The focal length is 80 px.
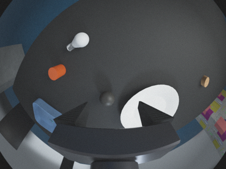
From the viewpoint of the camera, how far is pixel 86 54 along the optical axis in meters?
0.18

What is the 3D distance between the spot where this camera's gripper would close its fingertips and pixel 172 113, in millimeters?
254

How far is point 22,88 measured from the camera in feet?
0.76

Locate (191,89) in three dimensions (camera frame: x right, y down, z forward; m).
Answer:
(0.315, 0.021, 0.217)

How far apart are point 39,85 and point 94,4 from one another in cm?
32.1

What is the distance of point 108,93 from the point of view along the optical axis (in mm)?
198

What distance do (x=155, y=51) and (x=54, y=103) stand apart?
1.221 ft

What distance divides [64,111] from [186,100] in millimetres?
495

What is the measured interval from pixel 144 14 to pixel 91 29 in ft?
0.44

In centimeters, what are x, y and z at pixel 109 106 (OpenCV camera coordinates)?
(-1.0, 6.8, 24.3)

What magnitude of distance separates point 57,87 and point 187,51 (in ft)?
1.41

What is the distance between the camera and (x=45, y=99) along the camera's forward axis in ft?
0.81

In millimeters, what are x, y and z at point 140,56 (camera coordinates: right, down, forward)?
(67, -67, 183)

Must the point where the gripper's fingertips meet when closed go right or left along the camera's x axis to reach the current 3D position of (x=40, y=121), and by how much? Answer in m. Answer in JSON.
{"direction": "left", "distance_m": 0.397}

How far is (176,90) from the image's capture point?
0.714ft

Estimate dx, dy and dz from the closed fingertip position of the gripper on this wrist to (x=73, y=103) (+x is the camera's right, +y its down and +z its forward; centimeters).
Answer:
(-13.1, 2.5, 10.4)

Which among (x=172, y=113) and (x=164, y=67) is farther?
(x=172, y=113)

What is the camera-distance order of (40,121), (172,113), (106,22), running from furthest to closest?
(40,121) → (172,113) → (106,22)

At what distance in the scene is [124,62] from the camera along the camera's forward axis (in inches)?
7.50

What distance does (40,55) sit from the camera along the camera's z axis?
0.18m

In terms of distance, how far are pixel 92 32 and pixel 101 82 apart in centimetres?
12.9

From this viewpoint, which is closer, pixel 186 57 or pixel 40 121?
pixel 186 57

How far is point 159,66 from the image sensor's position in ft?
0.62

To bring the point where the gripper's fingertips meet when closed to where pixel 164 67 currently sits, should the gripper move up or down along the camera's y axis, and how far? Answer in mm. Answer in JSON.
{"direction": "up", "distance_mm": 84}

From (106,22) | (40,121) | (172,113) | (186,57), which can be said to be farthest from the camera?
(40,121)

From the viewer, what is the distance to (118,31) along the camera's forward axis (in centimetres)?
16.0
